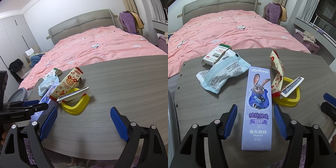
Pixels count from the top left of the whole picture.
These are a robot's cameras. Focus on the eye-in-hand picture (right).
What's the camera's distance to the grey table at (203, 101)?
[A] 5 inches
[B] 2 inches
[C] 3 inches
Answer: [A] 5 inches
Estimate depth: the purple bunny box at (258, 105).
[A] 8 inches
[B] 3 inches
[C] 4 inches
Answer: [C] 4 inches
Camera distance of point (222, 117)?
[A] 3 inches
[B] 7 inches
Answer: [A] 3 inches
How far is the grey table at (203, 101) from point (242, 108)? A rough figure will do.
Answer: 3 inches
Let me know the depth of point (286, 108).
[A] 6 inches
[B] 2 inches
[C] 4 inches
Answer: [A] 6 inches
i need the depth for point (242, 108)
[A] 6 inches
[B] 4 inches
Answer: [A] 6 inches
